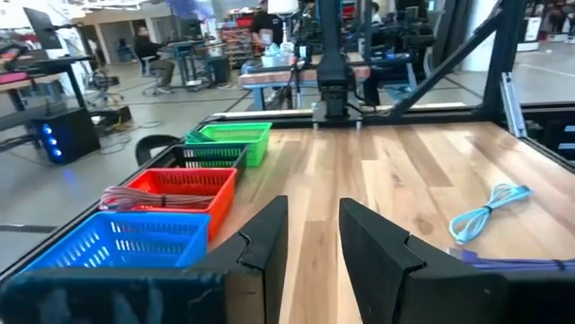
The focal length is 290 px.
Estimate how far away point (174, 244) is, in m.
0.359
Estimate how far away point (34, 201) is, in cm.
257.9
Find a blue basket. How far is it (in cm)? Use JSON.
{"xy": [120, 239], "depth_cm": 36.8}
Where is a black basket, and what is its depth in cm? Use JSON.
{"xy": [192, 156], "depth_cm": 60.6}
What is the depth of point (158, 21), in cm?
465.5
